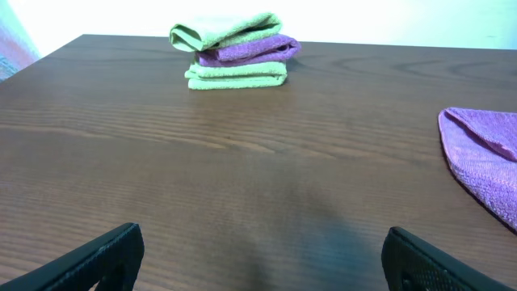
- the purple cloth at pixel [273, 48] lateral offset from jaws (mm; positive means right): +20
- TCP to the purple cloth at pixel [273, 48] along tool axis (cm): 36.8
